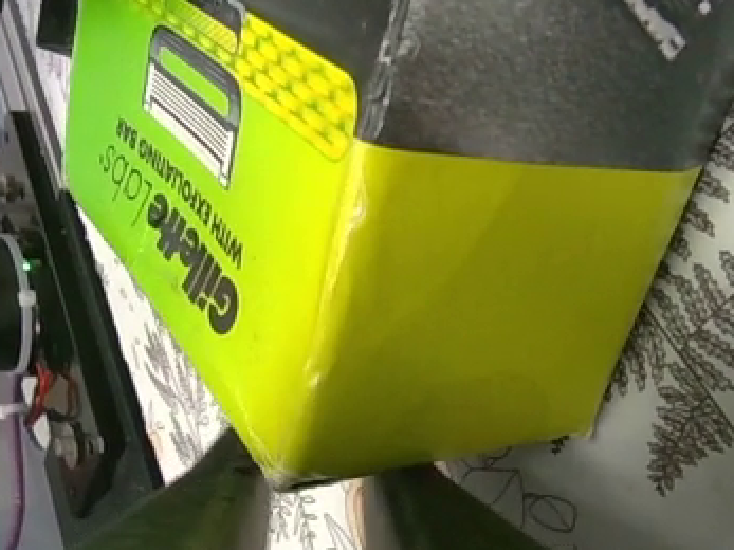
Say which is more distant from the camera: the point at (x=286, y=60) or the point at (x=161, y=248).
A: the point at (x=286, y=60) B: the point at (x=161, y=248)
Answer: B
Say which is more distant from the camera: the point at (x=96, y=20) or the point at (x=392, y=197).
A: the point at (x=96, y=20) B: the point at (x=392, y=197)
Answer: A
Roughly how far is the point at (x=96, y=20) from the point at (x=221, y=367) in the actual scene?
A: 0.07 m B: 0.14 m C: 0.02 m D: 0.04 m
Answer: A
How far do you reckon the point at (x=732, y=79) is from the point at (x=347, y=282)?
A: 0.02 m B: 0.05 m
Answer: B
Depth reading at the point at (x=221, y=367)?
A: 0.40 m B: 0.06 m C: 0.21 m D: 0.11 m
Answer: D
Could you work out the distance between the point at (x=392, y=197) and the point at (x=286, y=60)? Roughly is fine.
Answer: 0.02 m
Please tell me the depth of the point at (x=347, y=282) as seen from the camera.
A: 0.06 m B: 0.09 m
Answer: B
